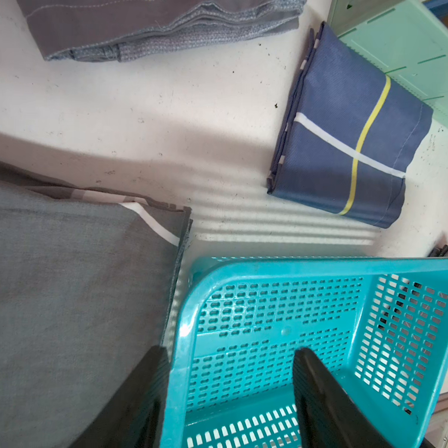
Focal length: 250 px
### Tell me how much farther the gripper must advance to line up with the grey cloth seen at [5, 291]. (in centimeters) Just the number.
7.0

### Is the grey cloth seen at [5, 291] further left than the gripper is? Yes or no?
Yes.

